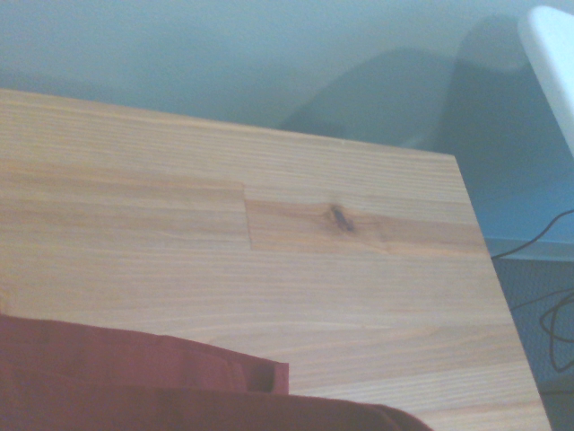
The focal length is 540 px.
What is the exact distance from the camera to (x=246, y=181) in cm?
32.3

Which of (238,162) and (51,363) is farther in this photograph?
(238,162)

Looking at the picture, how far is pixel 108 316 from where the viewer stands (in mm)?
249

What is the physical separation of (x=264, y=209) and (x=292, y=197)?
0.02 m

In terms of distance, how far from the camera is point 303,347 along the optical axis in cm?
28.7

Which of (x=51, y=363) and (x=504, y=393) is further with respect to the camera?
(x=504, y=393)

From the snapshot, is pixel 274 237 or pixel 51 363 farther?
pixel 274 237

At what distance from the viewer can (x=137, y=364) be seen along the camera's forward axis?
0.24 m

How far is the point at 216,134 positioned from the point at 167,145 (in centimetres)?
3.4

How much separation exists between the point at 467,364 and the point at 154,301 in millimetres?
194

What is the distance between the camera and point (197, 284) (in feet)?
0.91

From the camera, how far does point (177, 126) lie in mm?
320

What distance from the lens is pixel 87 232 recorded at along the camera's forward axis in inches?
10.40

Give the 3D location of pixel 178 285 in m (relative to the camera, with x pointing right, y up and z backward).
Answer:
(-0.053, -0.032, -0.272)

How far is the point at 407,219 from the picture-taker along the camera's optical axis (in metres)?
0.37

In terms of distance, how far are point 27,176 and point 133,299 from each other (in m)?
0.08

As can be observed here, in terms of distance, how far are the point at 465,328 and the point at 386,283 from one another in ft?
0.20

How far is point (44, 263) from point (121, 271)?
1.34 inches

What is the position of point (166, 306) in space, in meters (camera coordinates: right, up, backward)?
(-0.057, -0.041, -0.264)

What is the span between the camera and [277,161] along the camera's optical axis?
1.125ft

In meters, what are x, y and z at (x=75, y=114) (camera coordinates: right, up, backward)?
(-0.111, 0.058, -0.292)
